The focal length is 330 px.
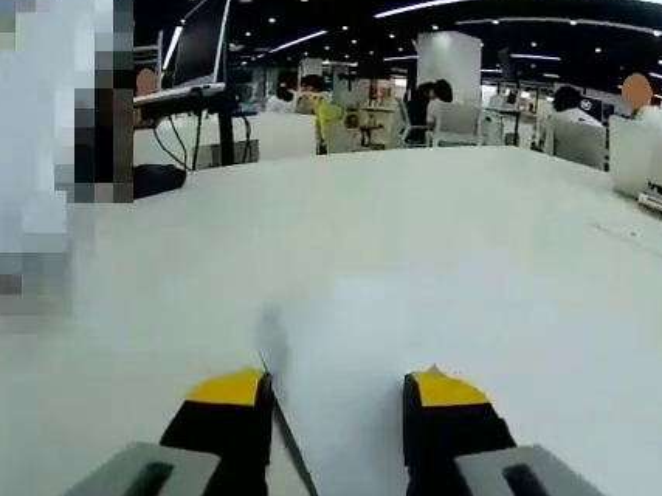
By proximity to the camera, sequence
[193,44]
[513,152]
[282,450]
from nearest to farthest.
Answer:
[282,450]
[193,44]
[513,152]

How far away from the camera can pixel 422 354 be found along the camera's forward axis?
5.59 inches

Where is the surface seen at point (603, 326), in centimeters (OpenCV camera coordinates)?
(16.3, 5.0, 14.1)

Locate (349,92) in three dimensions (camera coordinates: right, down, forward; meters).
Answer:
(0.296, -2.515, 4.852)

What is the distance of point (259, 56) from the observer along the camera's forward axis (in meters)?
4.82

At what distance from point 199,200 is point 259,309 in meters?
0.23

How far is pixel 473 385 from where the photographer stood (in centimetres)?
12.2

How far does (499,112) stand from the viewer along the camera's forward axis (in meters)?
2.85

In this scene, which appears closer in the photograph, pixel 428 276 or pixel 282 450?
pixel 282 450

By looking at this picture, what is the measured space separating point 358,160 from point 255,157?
1.46m

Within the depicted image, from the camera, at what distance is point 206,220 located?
292 millimetres

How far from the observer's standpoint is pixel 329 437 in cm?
10.3

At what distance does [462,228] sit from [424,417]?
225mm

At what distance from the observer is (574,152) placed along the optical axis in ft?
5.80

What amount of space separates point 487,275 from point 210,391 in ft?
0.61

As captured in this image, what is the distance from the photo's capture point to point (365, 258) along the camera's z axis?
0.751 ft

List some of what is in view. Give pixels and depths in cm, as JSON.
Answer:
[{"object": "white table", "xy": [490, 242], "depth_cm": 25.3}, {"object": "white sheet", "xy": [344, 442], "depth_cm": 10.1}]

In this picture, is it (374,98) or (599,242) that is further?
(374,98)
